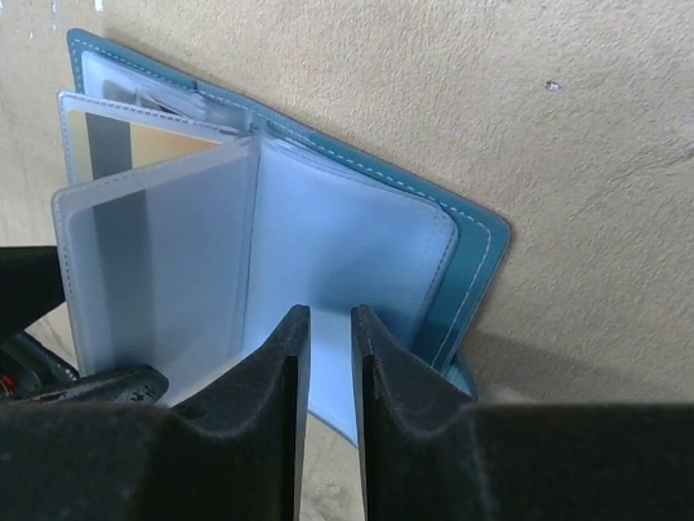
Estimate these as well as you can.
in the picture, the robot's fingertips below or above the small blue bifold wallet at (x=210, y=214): Below.
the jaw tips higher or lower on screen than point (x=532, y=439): Higher.
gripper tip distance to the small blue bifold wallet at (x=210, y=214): 45 millimeters.
